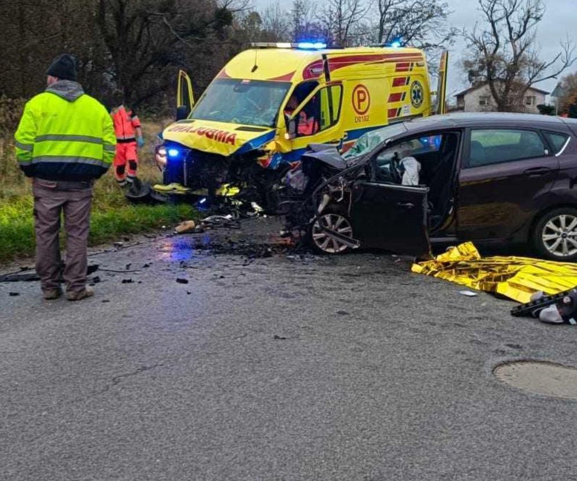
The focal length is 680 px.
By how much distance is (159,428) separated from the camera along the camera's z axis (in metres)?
3.78

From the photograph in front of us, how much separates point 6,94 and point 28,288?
39.0ft

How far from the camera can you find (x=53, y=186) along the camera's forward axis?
615 centimetres

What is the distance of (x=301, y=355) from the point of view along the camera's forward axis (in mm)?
4973

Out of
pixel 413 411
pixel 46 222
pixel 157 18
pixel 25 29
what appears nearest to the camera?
pixel 413 411

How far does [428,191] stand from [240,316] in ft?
10.2

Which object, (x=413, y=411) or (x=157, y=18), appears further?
(x=157, y=18)

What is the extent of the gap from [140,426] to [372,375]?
5.35ft

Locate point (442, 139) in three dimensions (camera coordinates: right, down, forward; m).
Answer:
(1.88, -1.24, 8.32)

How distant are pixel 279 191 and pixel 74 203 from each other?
11.0ft

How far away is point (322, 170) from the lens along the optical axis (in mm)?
8359

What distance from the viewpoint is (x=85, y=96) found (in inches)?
248

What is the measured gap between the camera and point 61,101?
6070mm

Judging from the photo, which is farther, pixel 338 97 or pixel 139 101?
pixel 139 101

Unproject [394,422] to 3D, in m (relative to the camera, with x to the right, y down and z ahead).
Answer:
(0.61, 1.04, 3.91)

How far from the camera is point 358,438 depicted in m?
3.70

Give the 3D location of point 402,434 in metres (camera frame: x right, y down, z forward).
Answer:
(0.63, 1.07, 3.75)

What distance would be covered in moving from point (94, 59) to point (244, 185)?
1619cm

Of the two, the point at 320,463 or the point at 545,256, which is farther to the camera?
the point at 545,256

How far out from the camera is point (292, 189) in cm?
859

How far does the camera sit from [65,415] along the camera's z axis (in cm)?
391

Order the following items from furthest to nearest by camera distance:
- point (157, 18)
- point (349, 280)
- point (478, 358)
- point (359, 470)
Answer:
point (157, 18)
point (349, 280)
point (478, 358)
point (359, 470)

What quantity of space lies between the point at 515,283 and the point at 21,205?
7.04 meters
